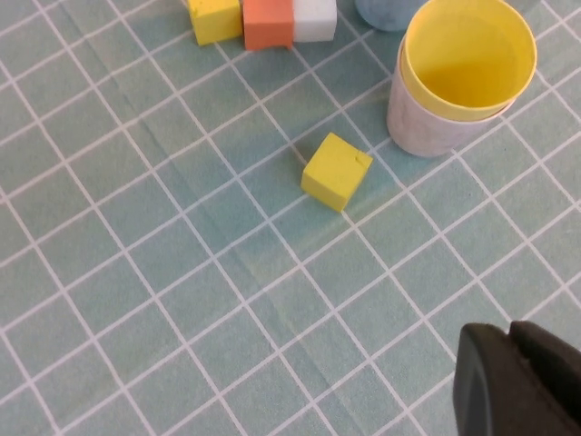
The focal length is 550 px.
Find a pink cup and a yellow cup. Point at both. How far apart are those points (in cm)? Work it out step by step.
Pink cup: at (426, 135), depth ≈ 36.3 cm
Yellow cup: at (467, 59), depth ≈ 37.4 cm
Gap across the image ≈ 6.1 cm
Depth gap = 37.4 − 36.3 = 1.1 cm
Distance = √(gap across the image² + depth gap²) = √(6.1² + 1.1²) = 6.2 cm
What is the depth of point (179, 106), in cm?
41.9
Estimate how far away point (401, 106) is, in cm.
35.7
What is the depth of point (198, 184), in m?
0.40
